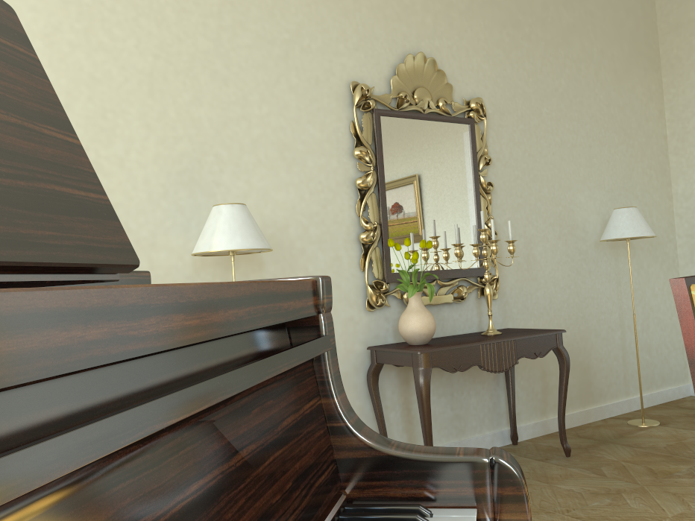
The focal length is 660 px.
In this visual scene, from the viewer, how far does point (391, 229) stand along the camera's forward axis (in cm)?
397

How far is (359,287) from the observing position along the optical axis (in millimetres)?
3871

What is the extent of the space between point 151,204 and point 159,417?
2965 millimetres

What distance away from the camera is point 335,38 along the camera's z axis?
3898 millimetres

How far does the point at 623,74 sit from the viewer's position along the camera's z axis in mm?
5413

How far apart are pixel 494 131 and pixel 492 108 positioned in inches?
6.4

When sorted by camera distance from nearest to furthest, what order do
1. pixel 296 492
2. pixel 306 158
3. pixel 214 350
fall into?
pixel 214 350 < pixel 296 492 < pixel 306 158

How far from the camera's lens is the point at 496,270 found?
4420mm

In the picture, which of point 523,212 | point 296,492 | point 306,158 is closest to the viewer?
point 296,492

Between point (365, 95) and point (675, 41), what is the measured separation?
3249 mm

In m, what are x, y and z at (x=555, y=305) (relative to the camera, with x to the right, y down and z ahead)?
(1.50, 0.33, 4.78)

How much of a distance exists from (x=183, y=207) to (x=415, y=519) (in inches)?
109

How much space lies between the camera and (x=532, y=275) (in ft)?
15.3

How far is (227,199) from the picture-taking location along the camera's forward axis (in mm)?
3462

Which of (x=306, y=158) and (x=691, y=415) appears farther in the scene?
(x=691, y=415)

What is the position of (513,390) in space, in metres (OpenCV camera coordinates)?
(1.09, 0.85, 4.35)

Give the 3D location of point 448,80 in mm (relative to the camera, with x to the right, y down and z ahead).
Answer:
(667, -1187, 4362)

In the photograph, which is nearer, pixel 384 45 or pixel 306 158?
pixel 306 158

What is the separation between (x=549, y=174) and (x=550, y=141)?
0.82 ft

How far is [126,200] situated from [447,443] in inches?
95.2

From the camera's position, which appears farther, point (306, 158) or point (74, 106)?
point (306, 158)

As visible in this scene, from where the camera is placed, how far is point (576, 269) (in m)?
4.93

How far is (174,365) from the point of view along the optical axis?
0.58 metres
